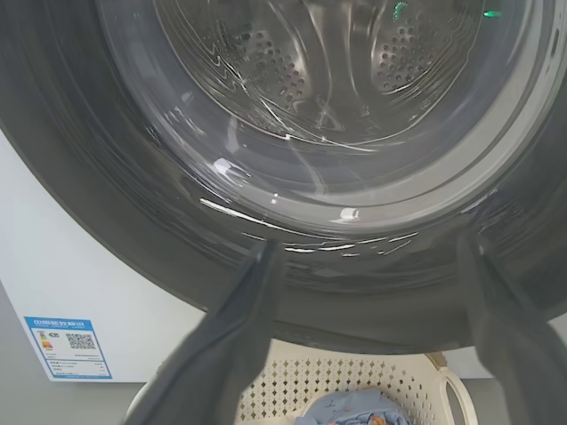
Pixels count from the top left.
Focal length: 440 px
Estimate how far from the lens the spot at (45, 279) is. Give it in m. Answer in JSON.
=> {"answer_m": 0.478}
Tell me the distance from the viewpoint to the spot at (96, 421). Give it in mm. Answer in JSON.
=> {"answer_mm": 565}
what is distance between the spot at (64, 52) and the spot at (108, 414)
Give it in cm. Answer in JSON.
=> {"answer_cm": 42.0}
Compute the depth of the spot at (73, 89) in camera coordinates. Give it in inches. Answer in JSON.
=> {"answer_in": 13.3}
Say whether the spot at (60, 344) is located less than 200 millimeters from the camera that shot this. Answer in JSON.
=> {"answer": false}
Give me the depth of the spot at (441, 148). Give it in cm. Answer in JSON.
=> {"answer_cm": 37.2}
